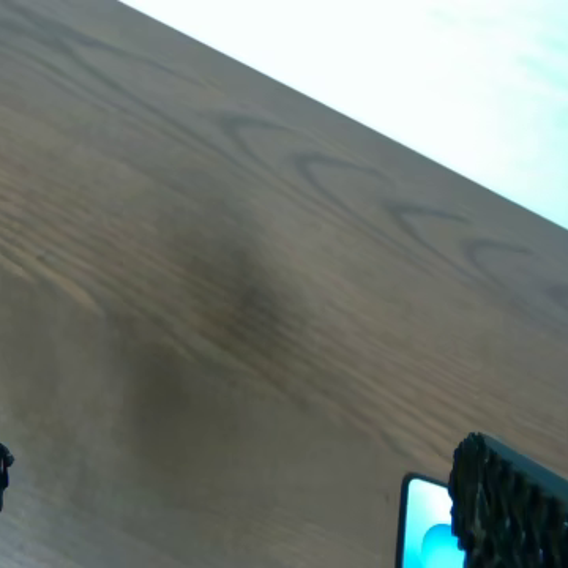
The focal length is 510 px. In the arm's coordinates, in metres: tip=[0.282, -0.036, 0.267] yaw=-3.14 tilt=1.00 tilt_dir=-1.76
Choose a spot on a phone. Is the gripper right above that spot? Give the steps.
Phone: at (429, 545)
Where the gripper would land: (98, 542)
Offset right in the picture ≈ 0.242 m
Offset up in the picture ≈ 0.004 m
Picture right, in the arm's axes = (cos(yaw), sin(yaw)) = (cos(-3.14), sin(-3.14)) = (-1.000, -0.002)
Picture up, in the arm's axes = (-sin(yaw), cos(yaw)) = (0.002, -1.000)
Move = offset right * picture right + offset up * picture up = 0.242 * (-1.000, -0.002) + 0.004 * (0.002, -1.000) = (-0.242, -0.004) m
Target = tip + move = (0.282, -0.036) + (-0.242, -0.004) = (0.040, -0.040) m
Length of the move = sqrt((-0.242)^2 + (-0.004)^2) = 0.242 m
Lined up (within 0.02 m)? 0.242 >= 0.02, so no
